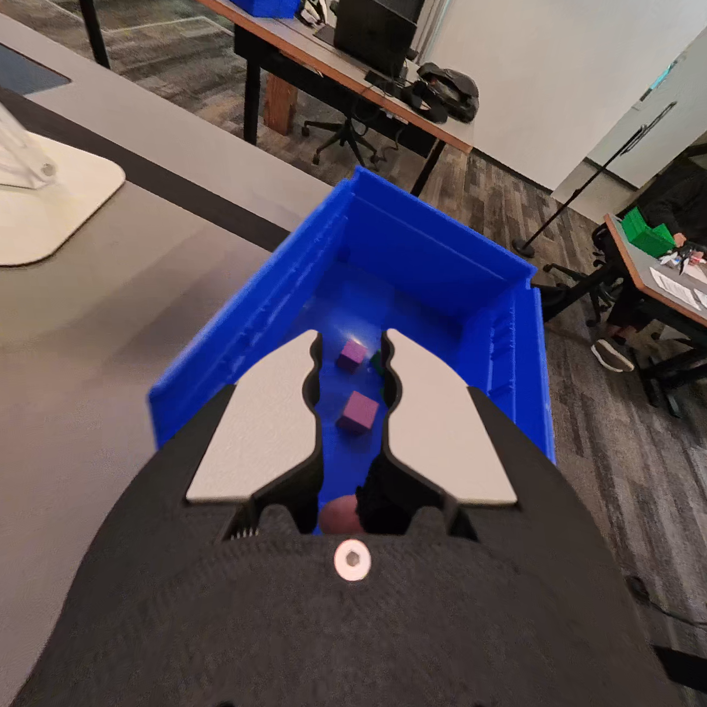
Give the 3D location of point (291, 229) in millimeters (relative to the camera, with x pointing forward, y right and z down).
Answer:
(367, -77, -153)

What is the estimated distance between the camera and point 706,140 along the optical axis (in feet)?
14.578

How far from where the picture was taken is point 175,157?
0.364 metres

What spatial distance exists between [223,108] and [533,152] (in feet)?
11.424

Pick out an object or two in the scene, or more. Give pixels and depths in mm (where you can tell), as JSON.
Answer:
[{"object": "blue box", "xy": [413, 245], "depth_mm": 329}, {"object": "green box", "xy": [646, 237], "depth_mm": 1674}, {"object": "grey table", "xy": [115, 325], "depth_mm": 237}, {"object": "green cube", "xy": [376, 359]}]

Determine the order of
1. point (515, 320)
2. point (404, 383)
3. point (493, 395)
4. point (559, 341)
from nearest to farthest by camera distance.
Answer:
1. point (404, 383)
2. point (493, 395)
3. point (515, 320)
4. point (559, 341)

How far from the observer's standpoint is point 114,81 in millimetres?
401

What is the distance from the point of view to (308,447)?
0.073m

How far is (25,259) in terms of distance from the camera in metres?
0.235

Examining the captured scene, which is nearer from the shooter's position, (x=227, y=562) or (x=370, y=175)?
(x=227, y=562)

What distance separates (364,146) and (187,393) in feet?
10.742

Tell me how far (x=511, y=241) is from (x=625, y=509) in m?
2.278

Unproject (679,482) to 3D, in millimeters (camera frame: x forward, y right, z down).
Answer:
(1877, 2061, 817)

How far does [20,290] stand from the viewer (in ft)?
0.742

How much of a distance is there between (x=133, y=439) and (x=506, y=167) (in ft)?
15.873

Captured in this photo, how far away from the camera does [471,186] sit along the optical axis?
125.93 inches

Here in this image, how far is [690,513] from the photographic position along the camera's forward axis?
177.1cm

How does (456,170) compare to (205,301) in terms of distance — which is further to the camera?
(456,170)
